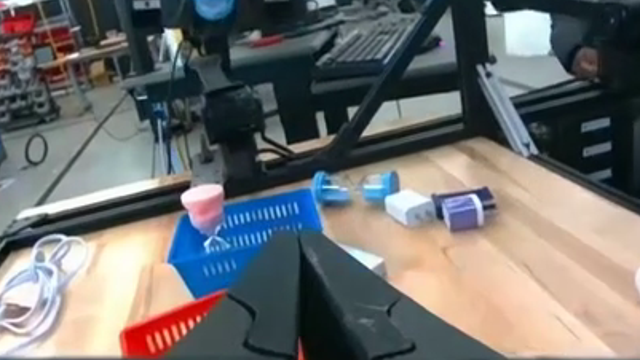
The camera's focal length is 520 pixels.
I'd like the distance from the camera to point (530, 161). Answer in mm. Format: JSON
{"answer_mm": 693}
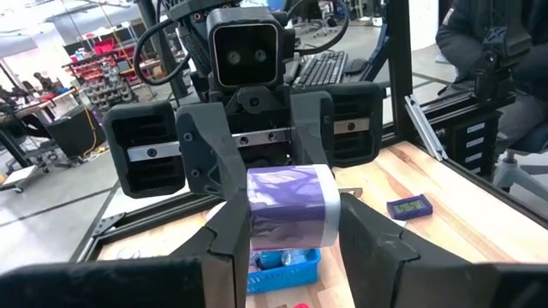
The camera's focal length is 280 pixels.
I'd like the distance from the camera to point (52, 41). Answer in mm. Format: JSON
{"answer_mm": 3877}
